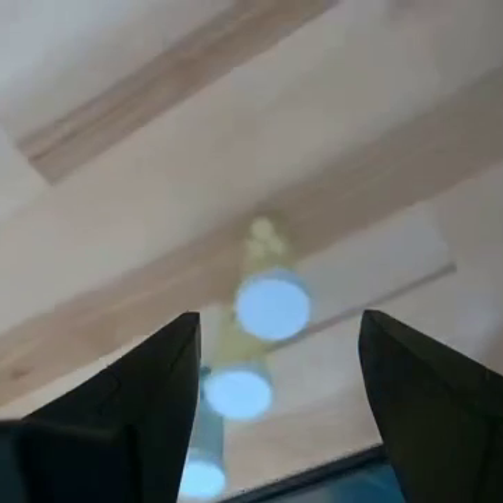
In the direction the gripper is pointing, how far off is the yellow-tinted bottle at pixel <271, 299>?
2.1 in

